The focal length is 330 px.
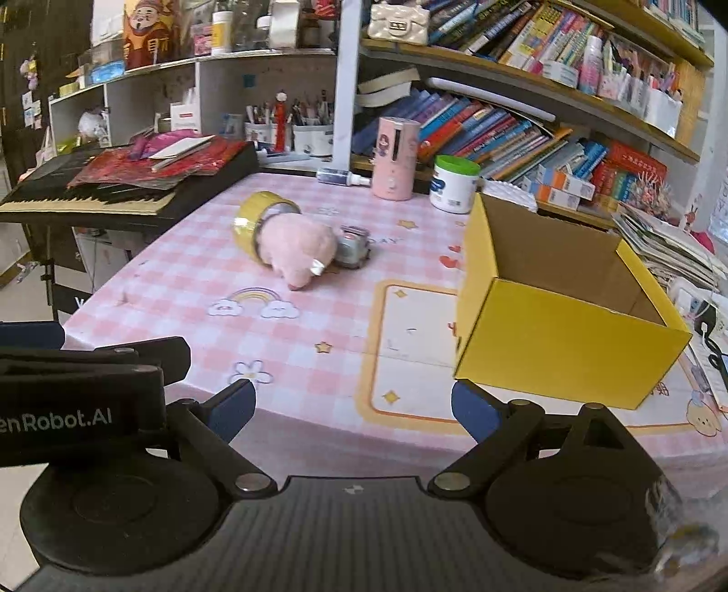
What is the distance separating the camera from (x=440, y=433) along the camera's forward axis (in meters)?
0.27

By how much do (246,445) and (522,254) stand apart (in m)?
0.43

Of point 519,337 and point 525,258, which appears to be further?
point 525,258

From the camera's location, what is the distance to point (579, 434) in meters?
0.07

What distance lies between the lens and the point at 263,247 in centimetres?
41.2

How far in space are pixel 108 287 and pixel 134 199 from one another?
310 millimetres

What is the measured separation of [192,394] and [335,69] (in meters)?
0.98

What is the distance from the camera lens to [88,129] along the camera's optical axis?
89.2 centimetres

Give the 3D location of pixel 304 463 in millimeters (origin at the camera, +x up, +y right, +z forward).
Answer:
(-156, -44, 301)

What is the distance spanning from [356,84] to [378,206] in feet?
0.95

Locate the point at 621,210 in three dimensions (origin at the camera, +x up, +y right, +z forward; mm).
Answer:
(231, 681, 631)

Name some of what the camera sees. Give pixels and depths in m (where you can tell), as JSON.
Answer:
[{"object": "table", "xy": [182, 291], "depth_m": 0.397}, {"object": "yellow tape roll", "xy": [255, 218], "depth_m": 0.401}, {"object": "small grey toy car", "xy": [353, 246], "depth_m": 0.444}, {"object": "keyboard", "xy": [91, 196]}, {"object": "white jar", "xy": [455, 184], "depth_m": 0.625}, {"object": "pink cylinder", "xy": [396, 157], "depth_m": 0.625}]

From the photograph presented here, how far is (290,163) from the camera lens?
33.59 inches

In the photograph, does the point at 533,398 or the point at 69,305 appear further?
the point at 69,305

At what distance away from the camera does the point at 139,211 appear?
1.842 feet

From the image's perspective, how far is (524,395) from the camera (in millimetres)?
305

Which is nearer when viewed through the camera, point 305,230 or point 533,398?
point 533,398

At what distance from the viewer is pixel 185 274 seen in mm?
427
